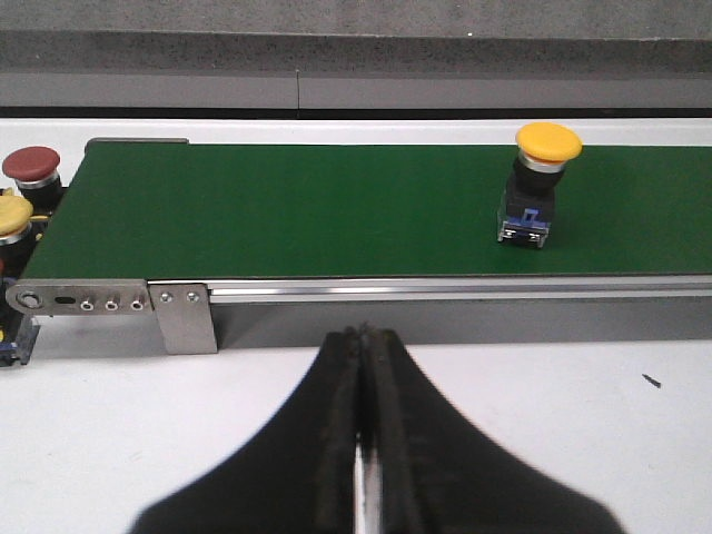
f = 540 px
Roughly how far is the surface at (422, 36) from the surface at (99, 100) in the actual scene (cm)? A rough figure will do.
around 34 centimeters
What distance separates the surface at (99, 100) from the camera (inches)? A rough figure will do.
around 23 inches
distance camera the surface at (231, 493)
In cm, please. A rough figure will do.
around 6 centimeters
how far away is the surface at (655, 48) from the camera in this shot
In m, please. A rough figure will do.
around 0.57 meters
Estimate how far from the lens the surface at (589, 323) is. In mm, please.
around 412 millimeters
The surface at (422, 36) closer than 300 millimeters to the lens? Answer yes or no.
no
